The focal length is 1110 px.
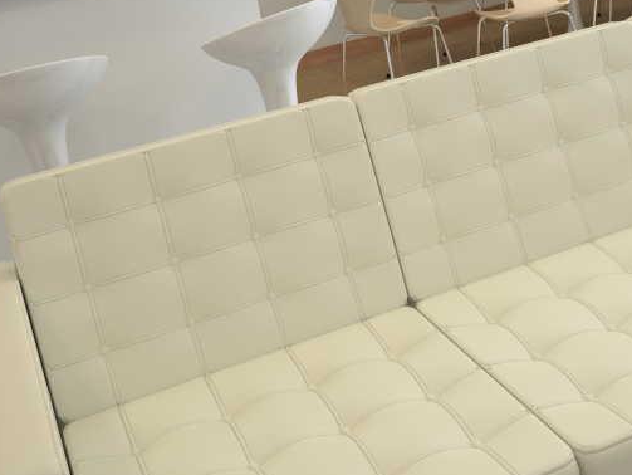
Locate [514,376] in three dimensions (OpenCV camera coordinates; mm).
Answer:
(387, 269, 2198)

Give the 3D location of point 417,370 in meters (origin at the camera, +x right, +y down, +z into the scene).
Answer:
(0.21, 0.27, 2.30)

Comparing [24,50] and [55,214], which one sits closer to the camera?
[55,214]

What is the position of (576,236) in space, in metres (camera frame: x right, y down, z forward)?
(0.63, 0.00, 2.68)

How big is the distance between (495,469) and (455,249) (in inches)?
29.7

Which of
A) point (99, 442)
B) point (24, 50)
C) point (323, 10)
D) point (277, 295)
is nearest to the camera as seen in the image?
point (99, 442)

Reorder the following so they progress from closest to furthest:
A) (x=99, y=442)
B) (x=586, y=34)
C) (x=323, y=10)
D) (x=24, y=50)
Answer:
(x=99, y=442) → (x=586, y=34) → (x=323, y=10) → (x=24, y=50)

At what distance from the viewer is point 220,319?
2.46 meters

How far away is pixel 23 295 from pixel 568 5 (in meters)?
4.56

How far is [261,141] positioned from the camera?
8.12 feet

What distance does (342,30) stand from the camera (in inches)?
285

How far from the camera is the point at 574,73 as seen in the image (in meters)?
2.67

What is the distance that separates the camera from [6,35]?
11.8 ft

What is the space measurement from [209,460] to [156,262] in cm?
47

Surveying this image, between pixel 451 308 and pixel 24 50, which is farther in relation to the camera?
pixel 24 50

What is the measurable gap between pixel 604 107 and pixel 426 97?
1.56 feet

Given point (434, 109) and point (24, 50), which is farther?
point (24, 50)

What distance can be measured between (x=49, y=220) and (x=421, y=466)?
3.05 feet

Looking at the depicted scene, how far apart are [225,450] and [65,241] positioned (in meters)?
0.56

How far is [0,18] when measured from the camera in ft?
11.8

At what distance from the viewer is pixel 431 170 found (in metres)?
2.58

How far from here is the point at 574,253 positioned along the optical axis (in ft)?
8.67

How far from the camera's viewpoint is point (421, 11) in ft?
24.2
